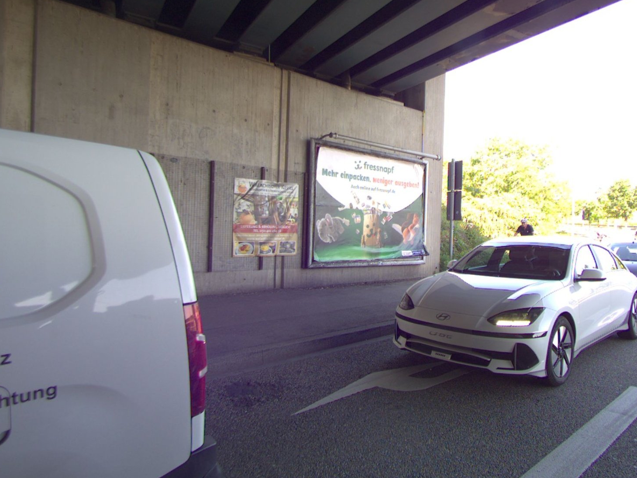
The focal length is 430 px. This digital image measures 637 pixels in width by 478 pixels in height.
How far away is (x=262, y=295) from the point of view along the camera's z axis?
27.2ft

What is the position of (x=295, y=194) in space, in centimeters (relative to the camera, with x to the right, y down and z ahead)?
(-48, -93, 935)

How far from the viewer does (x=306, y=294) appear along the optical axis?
28.1 feet

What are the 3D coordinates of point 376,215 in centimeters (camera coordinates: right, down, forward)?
(143, -55, 1055)

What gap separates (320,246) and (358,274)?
1.39 meters

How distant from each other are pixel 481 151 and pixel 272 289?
56.8 meters

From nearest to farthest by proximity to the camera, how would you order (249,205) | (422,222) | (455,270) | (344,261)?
(455,270)
(249,205)
(344,261)
(422,222)

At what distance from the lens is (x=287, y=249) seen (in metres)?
9.26

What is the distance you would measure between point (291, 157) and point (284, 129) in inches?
22.5

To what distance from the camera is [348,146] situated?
9936 millimetres

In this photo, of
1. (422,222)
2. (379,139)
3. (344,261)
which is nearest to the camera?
(344,261)

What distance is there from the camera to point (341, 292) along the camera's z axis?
879cm

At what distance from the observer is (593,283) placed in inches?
193

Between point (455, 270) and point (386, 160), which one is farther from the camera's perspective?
point (386, 160)

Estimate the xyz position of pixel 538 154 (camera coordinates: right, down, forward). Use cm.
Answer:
(3143, -1155, 5943)

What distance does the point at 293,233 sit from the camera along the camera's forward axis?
932 cm

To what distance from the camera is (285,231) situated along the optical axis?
362 inches

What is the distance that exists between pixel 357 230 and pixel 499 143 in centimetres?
5769

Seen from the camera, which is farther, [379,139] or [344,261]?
[379,139]

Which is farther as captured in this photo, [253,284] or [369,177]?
[369,177]

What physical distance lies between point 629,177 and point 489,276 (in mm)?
56374

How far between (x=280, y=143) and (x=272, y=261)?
7.80 ft

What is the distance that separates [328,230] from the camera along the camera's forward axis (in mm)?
9733
